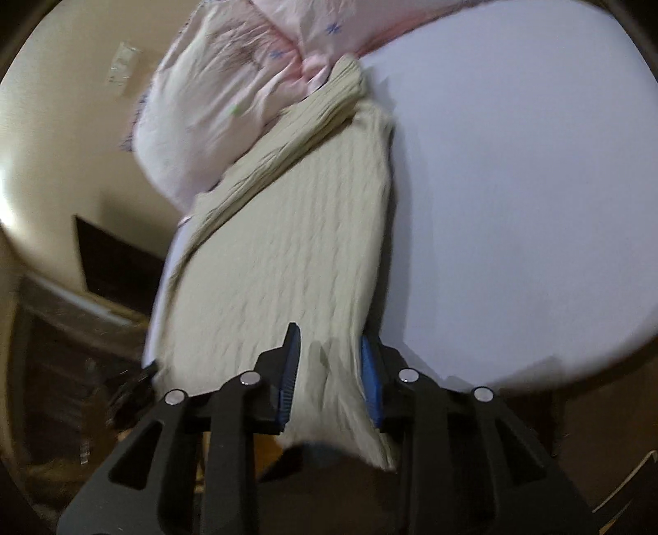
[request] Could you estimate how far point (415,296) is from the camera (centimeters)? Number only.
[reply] 11.2
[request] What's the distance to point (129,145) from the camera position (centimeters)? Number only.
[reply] 54.1
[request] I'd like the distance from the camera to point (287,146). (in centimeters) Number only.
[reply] 24.7
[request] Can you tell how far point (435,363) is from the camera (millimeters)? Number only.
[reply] 93
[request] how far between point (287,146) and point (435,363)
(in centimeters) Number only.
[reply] 24.6
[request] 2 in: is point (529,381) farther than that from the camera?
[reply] yes
